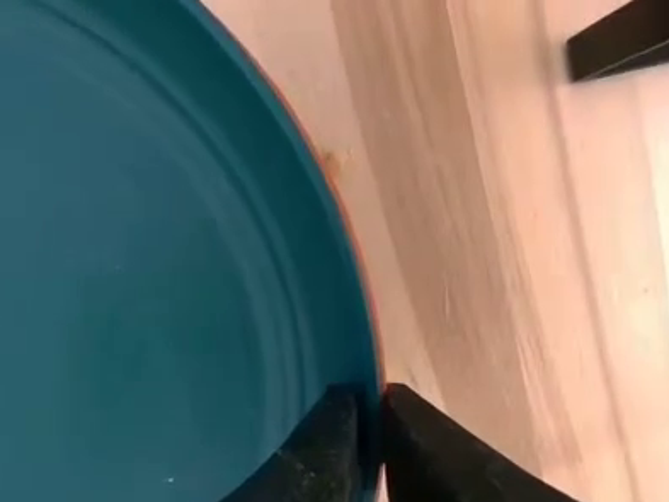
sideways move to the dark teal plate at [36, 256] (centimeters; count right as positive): -7.8
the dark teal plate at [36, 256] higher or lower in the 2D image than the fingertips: higher
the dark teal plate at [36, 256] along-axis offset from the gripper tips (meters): 0.030
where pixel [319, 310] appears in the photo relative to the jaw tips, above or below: above
